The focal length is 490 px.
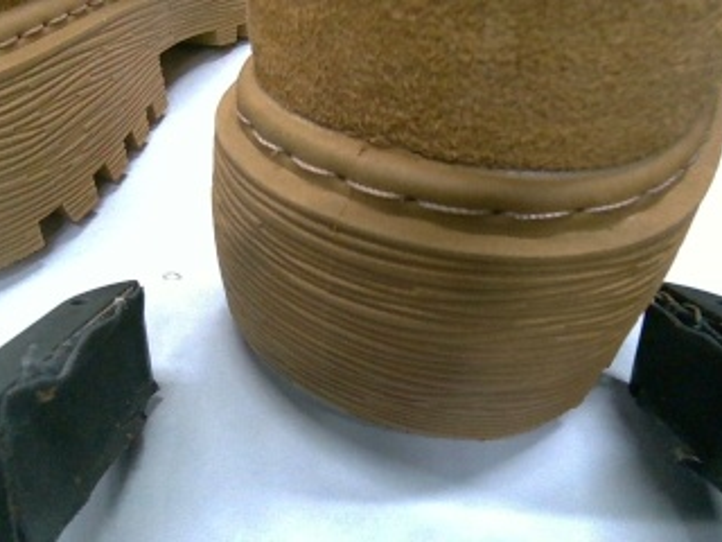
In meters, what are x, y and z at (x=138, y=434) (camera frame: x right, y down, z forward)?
(-0.041, 0.030, 0.088)

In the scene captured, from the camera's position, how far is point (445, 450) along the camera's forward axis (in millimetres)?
89

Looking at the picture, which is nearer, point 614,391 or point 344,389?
point 344,389

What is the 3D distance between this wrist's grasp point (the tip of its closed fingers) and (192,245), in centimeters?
5.1

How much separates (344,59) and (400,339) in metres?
0.037

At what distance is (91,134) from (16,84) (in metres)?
0.024

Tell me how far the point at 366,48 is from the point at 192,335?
0.072m

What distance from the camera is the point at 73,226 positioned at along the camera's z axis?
127 mm

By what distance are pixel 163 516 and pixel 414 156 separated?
0.229 feet

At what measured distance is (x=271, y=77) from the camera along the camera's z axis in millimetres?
69

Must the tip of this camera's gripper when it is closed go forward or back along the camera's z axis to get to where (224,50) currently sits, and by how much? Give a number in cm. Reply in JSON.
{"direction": "forward", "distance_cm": 9.1}

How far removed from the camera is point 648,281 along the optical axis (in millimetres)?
70

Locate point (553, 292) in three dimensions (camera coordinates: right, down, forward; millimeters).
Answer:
(25, 3, 63)

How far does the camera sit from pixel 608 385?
0.329 feet

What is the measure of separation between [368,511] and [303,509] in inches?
0.43

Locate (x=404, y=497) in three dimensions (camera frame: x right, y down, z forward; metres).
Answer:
(0.007, 0.039, 0.083)

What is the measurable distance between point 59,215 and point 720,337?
0.480ft

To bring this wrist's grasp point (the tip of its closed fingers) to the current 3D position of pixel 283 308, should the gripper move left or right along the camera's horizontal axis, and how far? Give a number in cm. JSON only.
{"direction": "left", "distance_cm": 1.8}

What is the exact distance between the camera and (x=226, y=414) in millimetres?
92

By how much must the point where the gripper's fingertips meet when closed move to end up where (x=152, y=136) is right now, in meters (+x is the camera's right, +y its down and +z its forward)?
(-0.074, -0.050, 0.045)

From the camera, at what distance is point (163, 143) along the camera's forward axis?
0.155m

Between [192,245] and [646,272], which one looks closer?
[646,272]

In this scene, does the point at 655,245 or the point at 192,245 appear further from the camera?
the point at 192,245

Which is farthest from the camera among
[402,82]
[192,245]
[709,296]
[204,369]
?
[192,245]

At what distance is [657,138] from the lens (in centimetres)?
6.1

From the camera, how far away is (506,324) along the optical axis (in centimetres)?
6.5

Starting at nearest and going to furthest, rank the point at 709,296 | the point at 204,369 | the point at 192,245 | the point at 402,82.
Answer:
the point at 402,82, the point at 709,296, the point at 204,369, the point at 192,245
